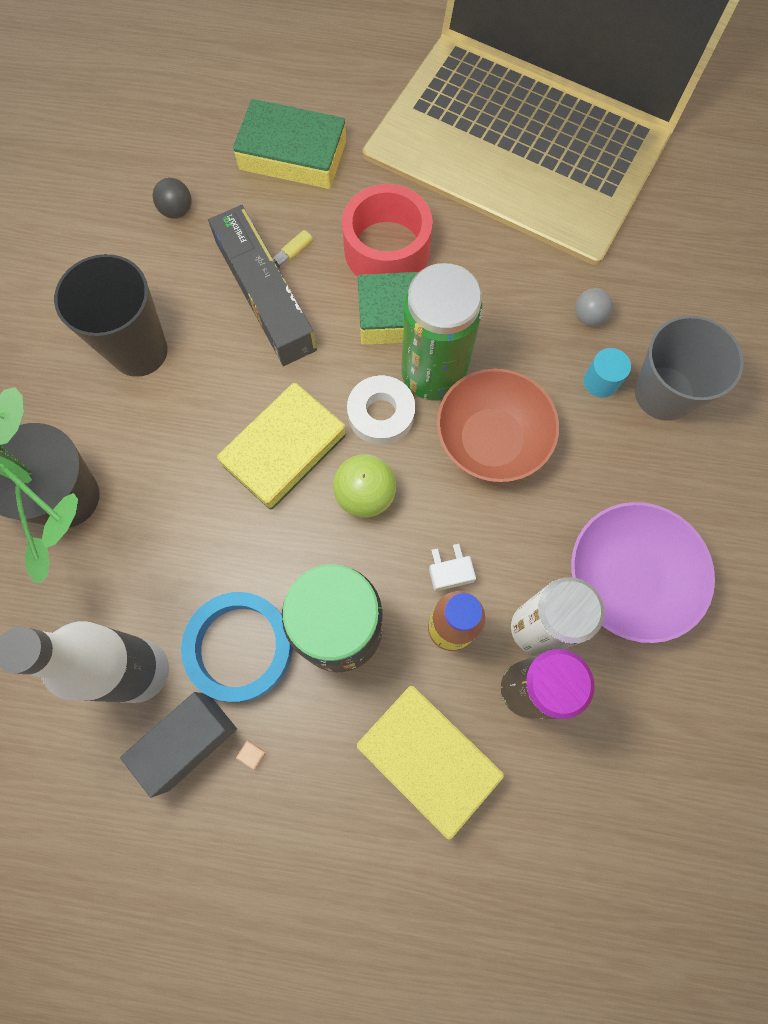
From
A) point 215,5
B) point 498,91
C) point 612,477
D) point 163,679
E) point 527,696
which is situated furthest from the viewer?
point 215,5

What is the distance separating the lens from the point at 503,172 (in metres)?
0.823

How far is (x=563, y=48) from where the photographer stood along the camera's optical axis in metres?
0.827

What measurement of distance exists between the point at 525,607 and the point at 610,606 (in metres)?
0.115

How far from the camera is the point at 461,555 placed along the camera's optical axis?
27.35 inches

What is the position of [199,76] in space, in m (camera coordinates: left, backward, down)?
(0.231, -0.877, -0.545)

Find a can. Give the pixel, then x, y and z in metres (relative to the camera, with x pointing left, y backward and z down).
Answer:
(548, 686), at (-0.127, -0.542, 0.135)

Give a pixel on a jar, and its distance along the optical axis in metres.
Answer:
(439, 329), 0.616 metres

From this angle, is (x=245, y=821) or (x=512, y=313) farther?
(x=512, y=313)

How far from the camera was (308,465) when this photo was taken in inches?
28.06

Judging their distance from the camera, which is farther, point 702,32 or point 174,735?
point 702,32

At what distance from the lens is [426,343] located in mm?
640

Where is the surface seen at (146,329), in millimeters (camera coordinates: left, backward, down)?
(234, -689, -180)

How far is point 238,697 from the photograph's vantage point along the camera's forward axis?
64.6 cm

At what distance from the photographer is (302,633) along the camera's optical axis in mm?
566

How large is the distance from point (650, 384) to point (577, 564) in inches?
7.68

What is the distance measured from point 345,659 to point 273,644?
5.14 inches

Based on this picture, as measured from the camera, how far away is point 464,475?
2.399ft

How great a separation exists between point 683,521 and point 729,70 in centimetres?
61.5
